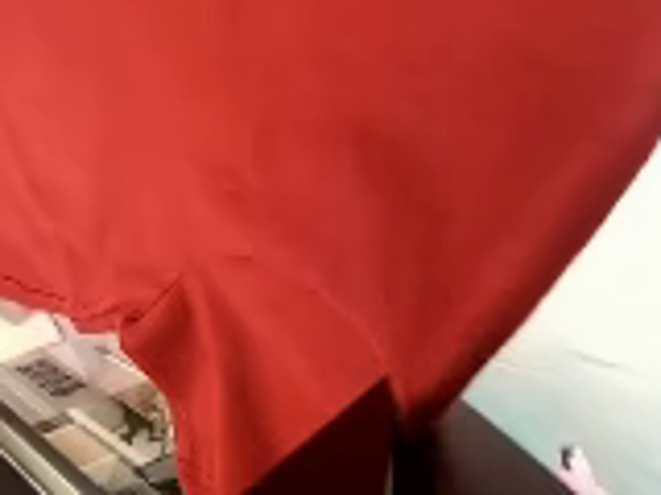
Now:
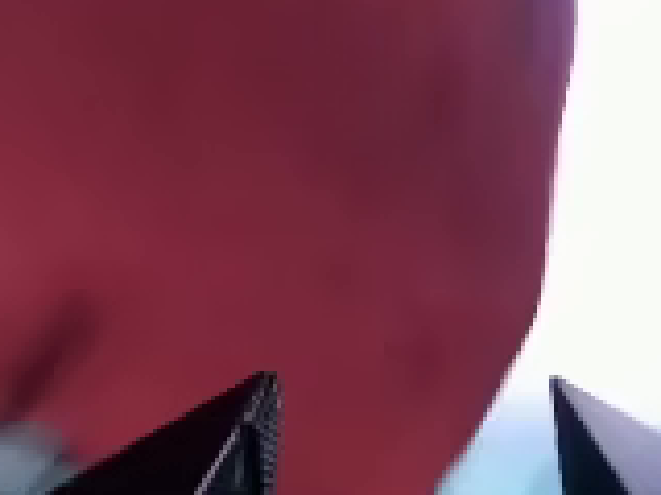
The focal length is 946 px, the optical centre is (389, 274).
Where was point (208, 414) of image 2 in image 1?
on the gripper
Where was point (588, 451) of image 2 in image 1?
on the gripper
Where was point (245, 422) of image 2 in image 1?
on the gripper
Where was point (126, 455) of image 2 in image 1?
on the gripper
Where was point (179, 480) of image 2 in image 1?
on the gripper
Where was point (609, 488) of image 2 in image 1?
on the gripper
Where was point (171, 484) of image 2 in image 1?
on the gripper
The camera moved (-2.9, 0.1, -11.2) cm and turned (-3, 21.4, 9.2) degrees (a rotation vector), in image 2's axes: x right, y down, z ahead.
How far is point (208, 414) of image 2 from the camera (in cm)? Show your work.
In image 1: it moves with the camera, so can't triangulate
Depth ≈ 14.3 cm
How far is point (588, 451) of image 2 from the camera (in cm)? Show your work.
In image 1: it moves with the camera, so can't triangulate
Depth ≈ 14.1 cm
